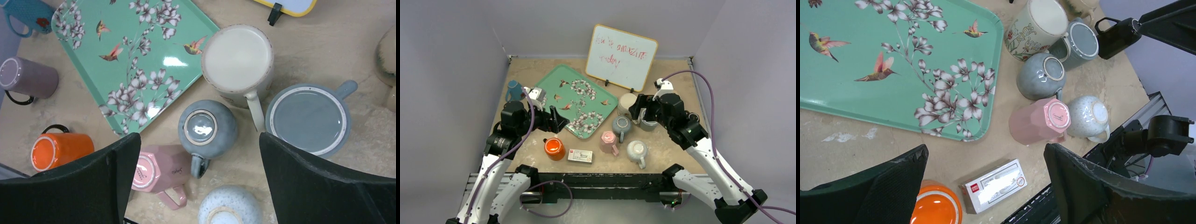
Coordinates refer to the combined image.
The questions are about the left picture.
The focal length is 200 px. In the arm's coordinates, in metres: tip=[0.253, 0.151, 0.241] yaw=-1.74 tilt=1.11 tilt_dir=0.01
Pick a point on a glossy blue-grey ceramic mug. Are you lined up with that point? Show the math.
Glossy blue-grey ceramic mug: at (204, 128)
Spot straight below the gripper: (244, 146)
Gap right in the picture ≈ -0.046 m
Gap up in the picture ≈ 0.024 m
Picture right, in the arm's axes = (cos(yaw), sin(yaw)) = (cos(-1.74), sin(-1.74)) = (-0.168, -0.986)
Picture up, in the arm's axes = (-sin(yaw), cos(yaw)) = (0.986, -0.168)
Move = gap right × picture right + gap up × picture up = -0.046 × (-0.168, -0.986) + 0.024 × (0.986, -0.168) = (0.031, 0.041) m
Goal = tip + move = (0.253, 0.151) + (0.031, 0.041) = (0.284, 0.192) m
Length of the move = √(0.031² + 0.041²) = 0.051 m
Lined up (within 0.02 m)? 0.051 ≥ 0.02, so no
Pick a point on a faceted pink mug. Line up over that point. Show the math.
Faceted pink mug: at (161, 171)
Spot straight below the gripper: (244, 146)
Gap right in the picture ≈ -0.105 m
Gap up in the picture ≈ -0.037 m
Picture right, in the arm's axes = (cos(yaw), sin(yaw)) = (cos(-1.74), sin(-1.74)) = (-0.168, -0.986)
Picture up, in the arm's axes = (-sin(yaw), cos(yaw)) = (0.986, -0.168)
Move = gap right × picture right + gap up × picture up = -0.105 × (-0.168, -0.986) + (-0.037) × (0.986, -0.168) = (-0.019, 0.110) m
Goal = tip + move = (0.253, 0.151) + (-0.019, 0.110) = (0.234, 0.261) m
Length of the move = √((-0.019)² + 0.110²) = 0.112 m
Lined up before moving (within 0.02 m)? 0.112 ≥ 0.02, so no
